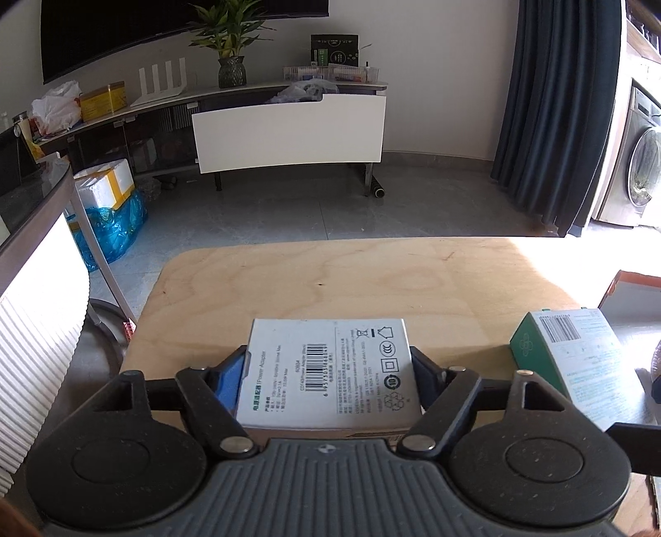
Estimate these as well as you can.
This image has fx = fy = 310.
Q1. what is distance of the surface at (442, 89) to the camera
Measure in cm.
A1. approximately 111.7 cm

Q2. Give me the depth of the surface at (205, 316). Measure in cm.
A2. approximately 18.6 cm

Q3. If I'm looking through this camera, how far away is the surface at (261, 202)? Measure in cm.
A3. approximately 108.4 cm

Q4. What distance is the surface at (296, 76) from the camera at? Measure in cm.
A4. approximately 87.8 cm

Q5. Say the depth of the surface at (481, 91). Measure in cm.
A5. approximately 110.5 cm

